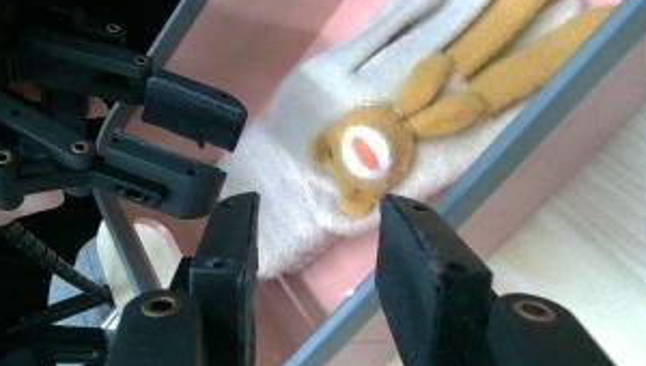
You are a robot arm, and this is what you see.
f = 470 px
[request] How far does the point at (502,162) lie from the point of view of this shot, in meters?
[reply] 0.136 meters
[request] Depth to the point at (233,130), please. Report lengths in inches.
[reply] 7.6 inches
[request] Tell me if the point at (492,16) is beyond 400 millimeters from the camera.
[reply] no
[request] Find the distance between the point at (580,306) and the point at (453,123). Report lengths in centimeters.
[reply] 8.7 centimeters
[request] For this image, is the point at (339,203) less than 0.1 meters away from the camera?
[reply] no
